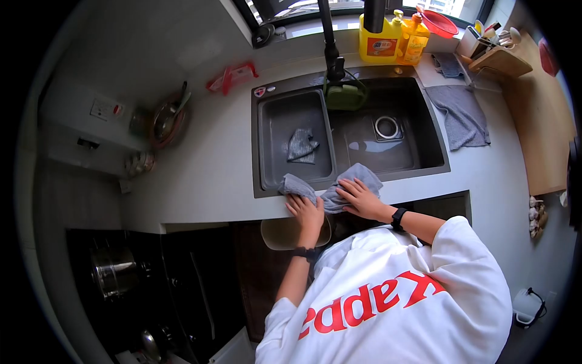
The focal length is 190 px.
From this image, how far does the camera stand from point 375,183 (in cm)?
51.1

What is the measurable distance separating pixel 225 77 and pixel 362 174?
0.640 m

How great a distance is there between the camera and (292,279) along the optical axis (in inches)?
15.83

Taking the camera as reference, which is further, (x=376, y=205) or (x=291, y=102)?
(x=291, y=102)

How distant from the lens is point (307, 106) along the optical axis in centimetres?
70.0

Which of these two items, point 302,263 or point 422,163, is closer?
point 302,263

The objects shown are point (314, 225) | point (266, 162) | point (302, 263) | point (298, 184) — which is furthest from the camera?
point (266, 162)

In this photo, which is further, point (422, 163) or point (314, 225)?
point (422, 163)

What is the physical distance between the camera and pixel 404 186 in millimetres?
499

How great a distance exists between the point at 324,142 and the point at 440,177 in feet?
1.395

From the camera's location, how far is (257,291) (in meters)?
1.357

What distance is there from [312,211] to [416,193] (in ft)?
1.070

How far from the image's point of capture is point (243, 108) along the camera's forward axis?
66.5 centimetres

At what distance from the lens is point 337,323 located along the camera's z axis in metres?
0.198

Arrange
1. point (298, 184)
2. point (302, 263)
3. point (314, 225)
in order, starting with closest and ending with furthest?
1. point (302, 263)
2. point (314, 225)
3. point (298, 184)

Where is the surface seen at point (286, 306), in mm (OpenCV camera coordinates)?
(-23, 257, 335)

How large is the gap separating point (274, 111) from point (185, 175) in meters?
0.472

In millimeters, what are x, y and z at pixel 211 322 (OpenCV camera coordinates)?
(-507, 812, 793)

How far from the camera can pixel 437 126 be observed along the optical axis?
48.3 centimetres

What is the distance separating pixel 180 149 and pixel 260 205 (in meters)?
0.489

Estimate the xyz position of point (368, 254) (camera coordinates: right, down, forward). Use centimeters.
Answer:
(13.0, 12.9, 30.9)

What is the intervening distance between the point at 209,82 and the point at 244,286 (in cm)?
143.2

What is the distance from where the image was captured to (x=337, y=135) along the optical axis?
739 mm
